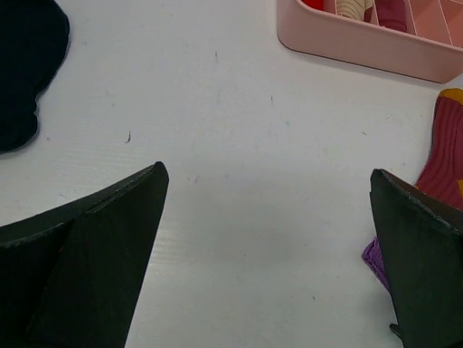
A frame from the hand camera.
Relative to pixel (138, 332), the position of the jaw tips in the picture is higher.
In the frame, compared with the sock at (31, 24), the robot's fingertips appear lower.
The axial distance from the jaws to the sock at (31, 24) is 22.8 centimetres.
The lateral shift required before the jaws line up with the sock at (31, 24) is 25.2 centimetres to the left.
